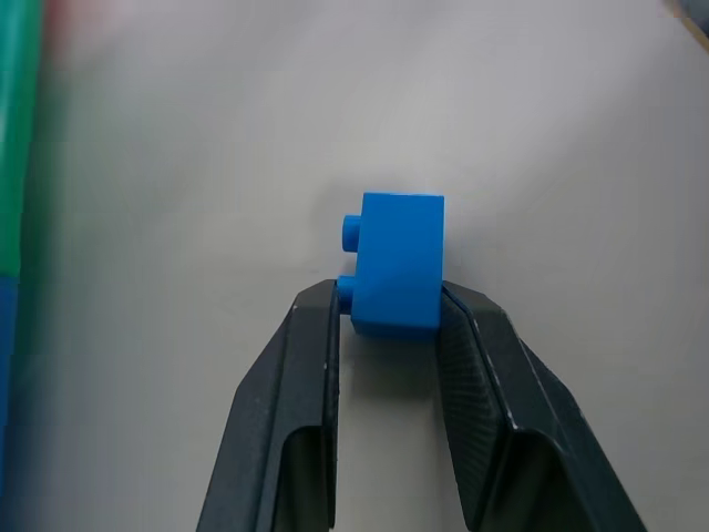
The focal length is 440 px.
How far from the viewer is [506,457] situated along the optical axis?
0.197 ft

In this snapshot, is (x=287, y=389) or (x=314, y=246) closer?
(x=287, y=389)

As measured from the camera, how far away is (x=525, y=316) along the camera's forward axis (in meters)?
0.10

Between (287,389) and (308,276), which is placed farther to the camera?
(308,276)

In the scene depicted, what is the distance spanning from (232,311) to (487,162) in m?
0.08

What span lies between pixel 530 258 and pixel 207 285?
8.0 centimetres

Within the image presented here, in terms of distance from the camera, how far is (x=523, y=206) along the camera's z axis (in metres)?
0.11

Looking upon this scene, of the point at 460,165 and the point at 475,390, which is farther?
the point at 460,165

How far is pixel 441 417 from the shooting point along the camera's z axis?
0.09m

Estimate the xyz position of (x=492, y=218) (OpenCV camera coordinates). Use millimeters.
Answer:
(34, -12, 108)

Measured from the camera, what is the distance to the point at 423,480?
87 mm

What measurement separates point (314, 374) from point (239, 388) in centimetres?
1.2

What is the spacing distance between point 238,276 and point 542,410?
0.08 m

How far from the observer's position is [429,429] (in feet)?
0.30

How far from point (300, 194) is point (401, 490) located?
0.245ft

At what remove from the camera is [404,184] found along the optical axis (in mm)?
114

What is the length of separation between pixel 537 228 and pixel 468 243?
0.02 meters

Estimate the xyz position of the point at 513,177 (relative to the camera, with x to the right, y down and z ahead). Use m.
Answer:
(0.041, -0.023, 0.111)

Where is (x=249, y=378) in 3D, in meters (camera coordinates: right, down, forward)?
(-0.016, 0.017, 0.067)

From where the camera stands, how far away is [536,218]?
107 mm

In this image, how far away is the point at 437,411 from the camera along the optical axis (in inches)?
3.66
